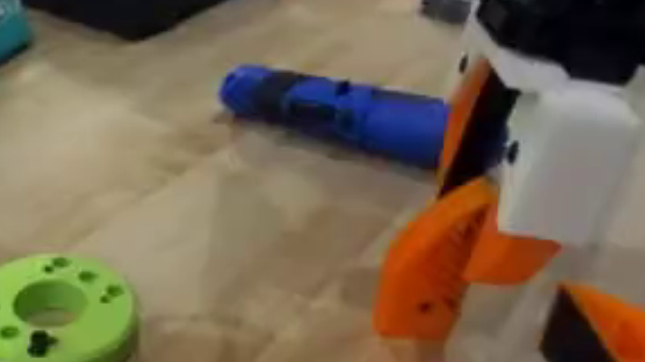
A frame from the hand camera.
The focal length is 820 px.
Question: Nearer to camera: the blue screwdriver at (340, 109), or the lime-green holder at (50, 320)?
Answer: The lime-green holder

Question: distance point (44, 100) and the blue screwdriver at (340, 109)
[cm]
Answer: 22.8 centimetres

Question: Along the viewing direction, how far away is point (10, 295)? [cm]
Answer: 39.6 centimetres

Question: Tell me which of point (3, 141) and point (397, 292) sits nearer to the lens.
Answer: Point (397, 292)

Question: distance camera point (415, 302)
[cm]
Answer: 43.6 centimetres

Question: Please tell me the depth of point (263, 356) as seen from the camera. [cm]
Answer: 41.9 centimetres

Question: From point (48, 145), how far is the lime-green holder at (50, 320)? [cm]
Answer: 19.3 centimetres

